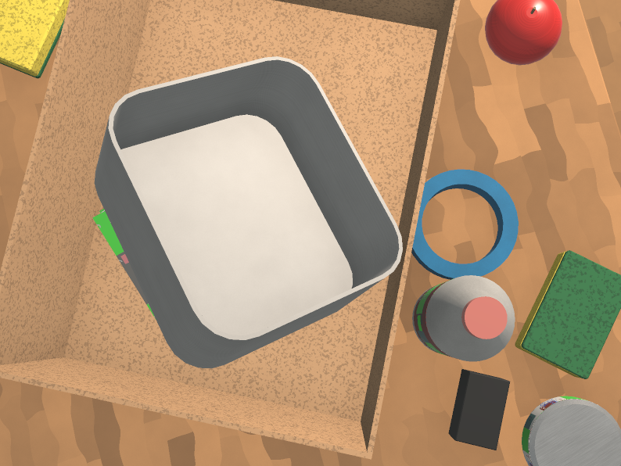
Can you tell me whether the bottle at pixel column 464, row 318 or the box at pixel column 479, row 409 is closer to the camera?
The bottle
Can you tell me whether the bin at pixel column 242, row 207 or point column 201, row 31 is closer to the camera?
The bin at pixel column 242, row 207
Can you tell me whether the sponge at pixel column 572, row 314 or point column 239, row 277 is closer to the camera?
Point column 239, row 277
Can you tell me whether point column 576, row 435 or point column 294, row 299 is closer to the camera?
Point column 294, row 299
